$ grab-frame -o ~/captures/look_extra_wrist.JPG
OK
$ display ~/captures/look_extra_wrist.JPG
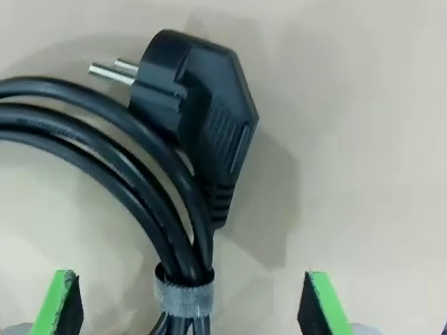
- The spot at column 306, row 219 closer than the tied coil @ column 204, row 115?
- No
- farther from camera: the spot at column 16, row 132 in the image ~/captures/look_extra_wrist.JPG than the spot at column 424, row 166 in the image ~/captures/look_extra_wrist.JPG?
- No
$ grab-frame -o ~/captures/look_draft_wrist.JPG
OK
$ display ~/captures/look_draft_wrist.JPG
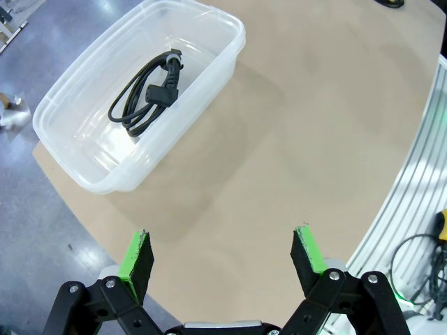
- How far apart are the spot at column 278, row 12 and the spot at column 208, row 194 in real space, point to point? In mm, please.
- Approximately 436 millimetres
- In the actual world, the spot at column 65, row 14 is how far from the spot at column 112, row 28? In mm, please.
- Approximately 2346 millimetres
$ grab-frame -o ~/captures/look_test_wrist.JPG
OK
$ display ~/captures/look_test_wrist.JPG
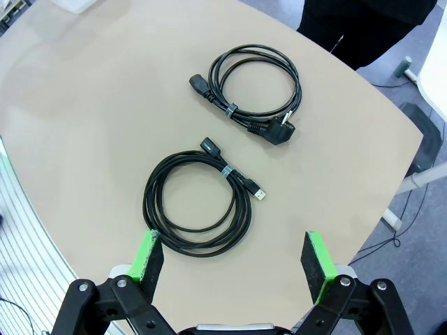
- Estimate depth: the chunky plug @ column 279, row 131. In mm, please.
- Approximately 347 millimetres
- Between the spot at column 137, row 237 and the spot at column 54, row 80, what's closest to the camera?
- The spot at column 137, row 237
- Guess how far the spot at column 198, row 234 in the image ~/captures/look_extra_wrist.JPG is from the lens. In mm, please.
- Approximately 134 millimetres
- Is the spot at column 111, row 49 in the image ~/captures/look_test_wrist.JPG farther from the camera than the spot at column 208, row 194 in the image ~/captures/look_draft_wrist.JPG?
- Yes
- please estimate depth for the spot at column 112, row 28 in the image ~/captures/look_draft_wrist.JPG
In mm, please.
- Approximately 353 millimetres
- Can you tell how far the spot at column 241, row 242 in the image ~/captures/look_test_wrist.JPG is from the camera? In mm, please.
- Approximately 349 millimetres
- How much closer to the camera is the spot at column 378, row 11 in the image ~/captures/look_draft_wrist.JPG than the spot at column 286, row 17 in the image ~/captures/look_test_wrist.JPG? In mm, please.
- 944 millimetres
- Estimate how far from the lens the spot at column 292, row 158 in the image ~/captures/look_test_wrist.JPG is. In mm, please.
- Approximately 371 millimetres
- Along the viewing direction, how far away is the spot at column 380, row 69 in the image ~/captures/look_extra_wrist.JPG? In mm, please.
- Approximately 151 millimetres
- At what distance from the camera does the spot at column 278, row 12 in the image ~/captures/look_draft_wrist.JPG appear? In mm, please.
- Approximately 488 millimetres
